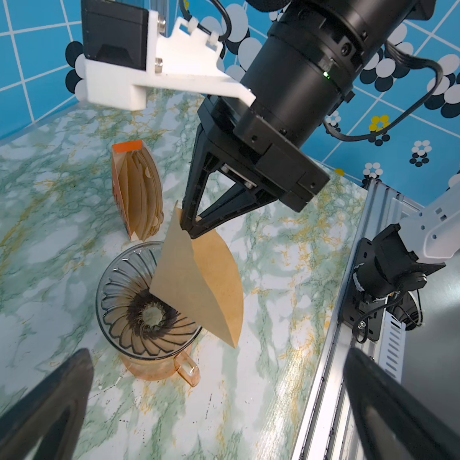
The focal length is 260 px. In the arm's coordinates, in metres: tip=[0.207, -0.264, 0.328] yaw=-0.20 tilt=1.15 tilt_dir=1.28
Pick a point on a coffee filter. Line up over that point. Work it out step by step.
Coffee filter: at (199, 279)
Where the gripper would land: (169, 415)
Gap right in the picture: about 0.006 m
Gap up in the picture: about 0.079 m
Picture right, in the arm's axes = (cos(yaw), sin(yaw)) = (cos(-0.20), sin(-0.20)) = (0.980, -0.199)
Picture up, in the arm's axes = (-sin(yaw), cos(yaw)) = (0.199, 0.980)
Move = gap right * picture right + gap up * picture up = 0.006 * (0.980, -0.199) + 0.079 * (0.199, 0.980) = (0.022, 0.076) m
Goal = tip + move = (0.207, -0.264) + (0.022, 0.076) = (0.229, -0.188) m
Distance to move = sqrt(0.022^2 + 0.076^2) = 0.079 m
Lined up before moving (within 0.02 m)? 0.079 >= 0.02, so no
